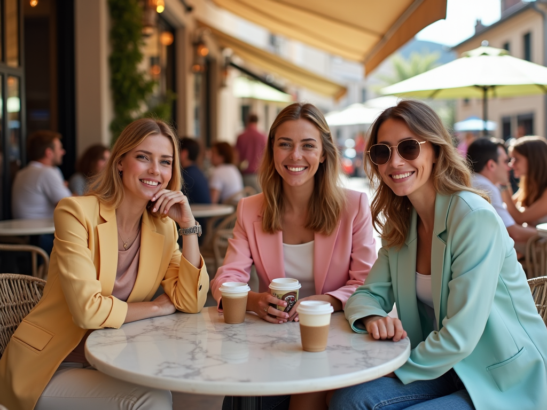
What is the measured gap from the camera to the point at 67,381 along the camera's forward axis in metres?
1.82

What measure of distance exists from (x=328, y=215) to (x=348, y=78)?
42.6 metres

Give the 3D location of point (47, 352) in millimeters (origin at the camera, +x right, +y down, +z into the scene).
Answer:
(-792, 517, 1902)

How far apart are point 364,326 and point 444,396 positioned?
32 centimetres

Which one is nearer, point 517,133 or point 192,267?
point 192,267

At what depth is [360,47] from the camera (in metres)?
7.54

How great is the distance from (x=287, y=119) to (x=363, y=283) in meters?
0.80

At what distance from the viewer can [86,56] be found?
5664 millimetres

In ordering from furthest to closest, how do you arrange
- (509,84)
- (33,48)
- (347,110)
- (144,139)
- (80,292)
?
1. (347,110)
2. (33,48)
3. (509,84)
4. (144,139)
5. (80,292)

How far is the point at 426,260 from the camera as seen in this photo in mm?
2004

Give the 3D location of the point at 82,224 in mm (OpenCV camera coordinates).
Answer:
(-696, 71, 1979)

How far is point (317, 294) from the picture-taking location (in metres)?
2.24

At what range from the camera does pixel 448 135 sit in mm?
1970

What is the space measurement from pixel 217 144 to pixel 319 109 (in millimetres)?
4418

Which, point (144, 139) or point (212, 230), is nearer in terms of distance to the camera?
point (144, 139)

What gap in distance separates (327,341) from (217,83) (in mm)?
12065

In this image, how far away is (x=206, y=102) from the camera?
12.8 metres

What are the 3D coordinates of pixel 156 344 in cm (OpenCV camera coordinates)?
(-36, 42, 164)

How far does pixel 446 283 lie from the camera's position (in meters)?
1.78

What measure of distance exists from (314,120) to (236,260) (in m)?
0.71

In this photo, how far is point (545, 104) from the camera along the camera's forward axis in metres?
20.7

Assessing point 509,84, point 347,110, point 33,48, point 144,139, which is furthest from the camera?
point 347,110

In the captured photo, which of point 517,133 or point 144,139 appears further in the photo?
point 517,133
